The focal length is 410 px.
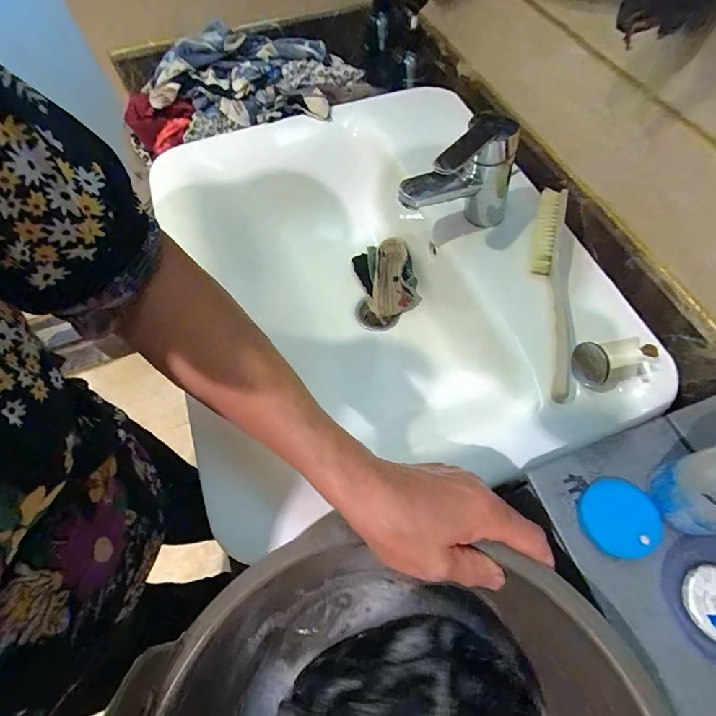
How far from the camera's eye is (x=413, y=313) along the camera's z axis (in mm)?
568

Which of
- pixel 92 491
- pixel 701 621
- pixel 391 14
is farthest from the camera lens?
pixel 391 14

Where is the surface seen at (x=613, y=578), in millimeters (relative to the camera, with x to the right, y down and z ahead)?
(164, 142, 263)

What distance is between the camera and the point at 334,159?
23.11 inches

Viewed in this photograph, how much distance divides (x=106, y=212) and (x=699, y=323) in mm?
506

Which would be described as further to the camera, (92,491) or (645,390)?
(645,390)

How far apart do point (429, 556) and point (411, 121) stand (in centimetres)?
52.8

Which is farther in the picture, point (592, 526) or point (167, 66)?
point (167, 66)

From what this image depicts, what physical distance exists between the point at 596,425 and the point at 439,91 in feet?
1.632

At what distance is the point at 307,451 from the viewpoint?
0.785 feet

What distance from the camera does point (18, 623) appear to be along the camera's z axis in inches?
9.93

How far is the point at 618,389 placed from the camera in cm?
36.6

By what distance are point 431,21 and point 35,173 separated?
29.38 inches

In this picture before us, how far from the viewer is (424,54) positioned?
65.0cm

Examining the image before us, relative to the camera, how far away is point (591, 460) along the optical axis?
29.9 centimetres

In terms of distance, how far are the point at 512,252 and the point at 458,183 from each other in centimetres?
9.5

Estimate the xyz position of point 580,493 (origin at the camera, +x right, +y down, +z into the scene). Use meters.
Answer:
(0.156, 0.095, 0.287)

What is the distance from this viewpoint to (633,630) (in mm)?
251

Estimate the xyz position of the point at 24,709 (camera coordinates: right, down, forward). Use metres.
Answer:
(-0.219, 0.230, 0.268)

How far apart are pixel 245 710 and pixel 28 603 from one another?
16.9 cm

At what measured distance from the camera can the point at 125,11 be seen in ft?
2.540

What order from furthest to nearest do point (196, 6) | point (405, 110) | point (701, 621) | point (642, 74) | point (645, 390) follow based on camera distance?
point (196, 6) > point (405, 110) > point (642, 74) > point (645, 390) > point (701, 621)
